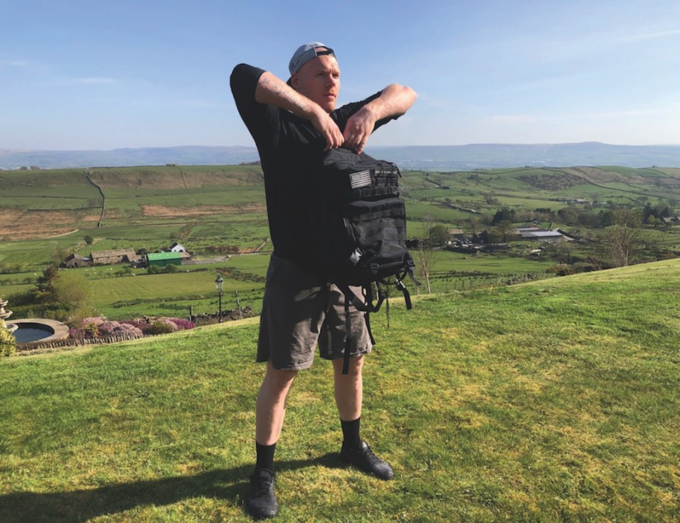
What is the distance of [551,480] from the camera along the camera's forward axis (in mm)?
3170

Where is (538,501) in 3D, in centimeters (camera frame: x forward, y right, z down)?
(296, 137, 166)

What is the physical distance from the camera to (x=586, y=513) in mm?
2836

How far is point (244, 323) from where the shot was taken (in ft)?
33.1

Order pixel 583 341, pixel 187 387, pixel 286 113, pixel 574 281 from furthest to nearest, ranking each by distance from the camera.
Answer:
pixel 574 281, pixel 583 341, pixel 187 387, pixel 286 113

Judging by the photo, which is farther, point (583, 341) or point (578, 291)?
point (578, 291)

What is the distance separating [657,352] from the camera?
550 centimetres

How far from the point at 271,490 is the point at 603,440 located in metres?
2.81

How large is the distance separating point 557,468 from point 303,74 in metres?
3.44

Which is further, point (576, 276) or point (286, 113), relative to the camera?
point (576, 276)

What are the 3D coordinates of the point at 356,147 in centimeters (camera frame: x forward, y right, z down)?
(278, 11, -74)

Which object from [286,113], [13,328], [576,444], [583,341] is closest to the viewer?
[286,113]

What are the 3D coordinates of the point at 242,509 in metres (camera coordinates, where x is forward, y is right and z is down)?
(2.93, -0.67, 1.69)

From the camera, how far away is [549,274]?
45438 millimetres

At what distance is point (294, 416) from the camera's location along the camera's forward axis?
4207mm

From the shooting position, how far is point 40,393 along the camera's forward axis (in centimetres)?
507

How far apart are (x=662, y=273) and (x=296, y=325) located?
12867mm

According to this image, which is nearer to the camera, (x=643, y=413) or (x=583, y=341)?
(x=643, y=413)

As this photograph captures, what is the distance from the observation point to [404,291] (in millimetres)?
2854

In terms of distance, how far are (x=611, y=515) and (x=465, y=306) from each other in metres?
5.85

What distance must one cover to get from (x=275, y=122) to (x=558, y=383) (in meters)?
4.17

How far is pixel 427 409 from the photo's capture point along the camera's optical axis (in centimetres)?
429

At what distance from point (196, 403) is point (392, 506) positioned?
99.4 inches
